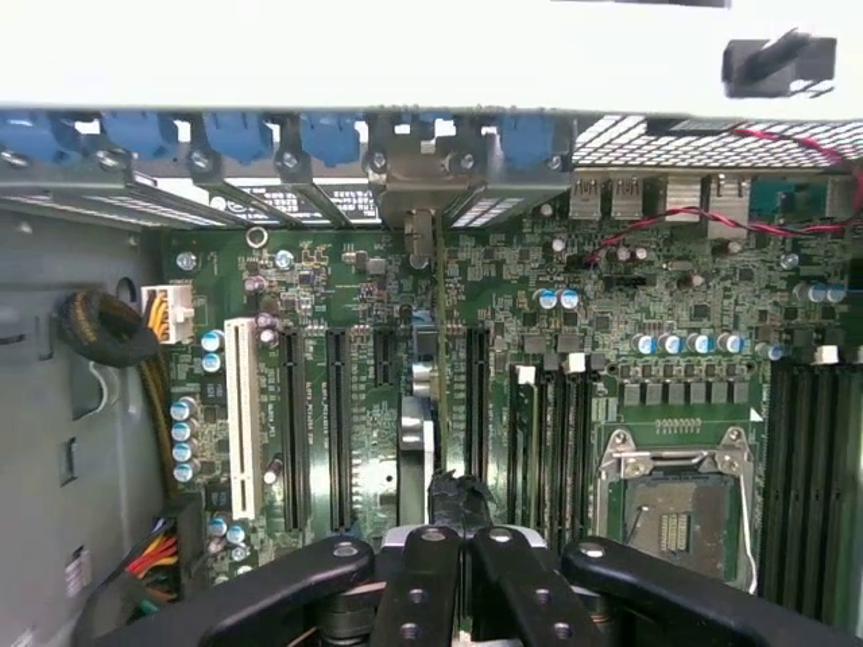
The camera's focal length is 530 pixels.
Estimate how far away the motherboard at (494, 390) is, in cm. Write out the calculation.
Real size ≈ 27.4 cm
Edge pixels: (171, 386), (770, 394)
Size in pixels = sqrt((770 - 171)^2 + (394 - 386)^2) = 599 px
Depth = focal length * real size / size in pixels = 530 * 27.4 / 599 = 24.2 cm
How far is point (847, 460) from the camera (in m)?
0.252
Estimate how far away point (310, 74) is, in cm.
8.1
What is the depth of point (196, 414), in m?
0.232
